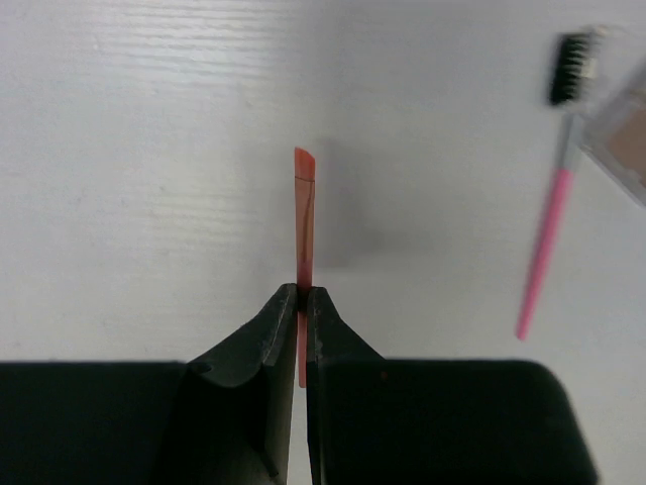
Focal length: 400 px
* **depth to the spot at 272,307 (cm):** 12
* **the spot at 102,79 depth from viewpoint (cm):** 13
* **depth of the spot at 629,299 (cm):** 17
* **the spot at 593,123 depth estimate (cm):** 14
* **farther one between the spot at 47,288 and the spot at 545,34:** spot at 47,288
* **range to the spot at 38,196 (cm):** 15
